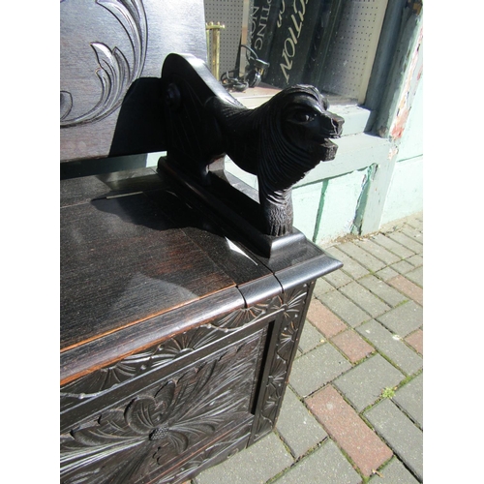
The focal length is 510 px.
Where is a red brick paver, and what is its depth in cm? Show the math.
Location: (348, 430)
Edge pixels: (316, 393), (379, 466)
Apparent size = √((379 − 316)² + (466 − 393)²) = 96 px
Actual size ≈ 17.1 cm
Distance from the camera = focal length × actual size / apparent size = 510 × 17.1 / 96 = 90.8 cm
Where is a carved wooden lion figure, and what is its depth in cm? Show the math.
Location: (279, 145)
Edge pixels: (269, 234), (285, 89)
Apparent size = √((285 − 269)² + (234 − 89)²) = 146 px
Actual size ≈ 17.5 cm
Distance from the camera = focal length × actual size / apparent size = 510 × 17.5 / 146 = 61.1 cm
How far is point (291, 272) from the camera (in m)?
0.637
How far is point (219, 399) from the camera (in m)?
0.721
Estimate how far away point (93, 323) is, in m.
0.534
